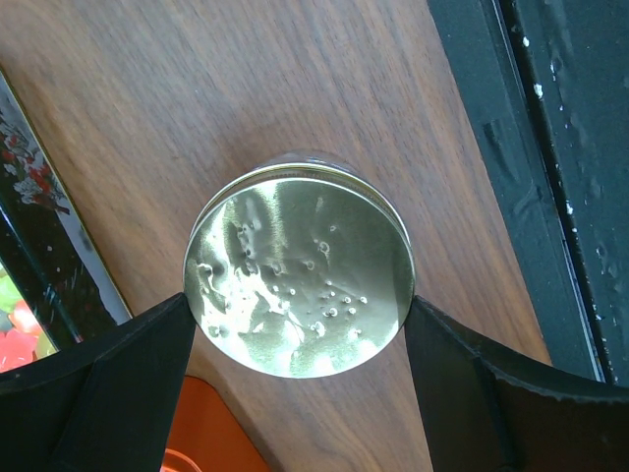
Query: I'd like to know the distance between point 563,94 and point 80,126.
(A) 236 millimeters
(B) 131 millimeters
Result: A
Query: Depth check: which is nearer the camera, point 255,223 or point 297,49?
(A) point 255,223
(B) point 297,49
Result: A
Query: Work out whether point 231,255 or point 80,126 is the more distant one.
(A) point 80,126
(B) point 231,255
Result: A
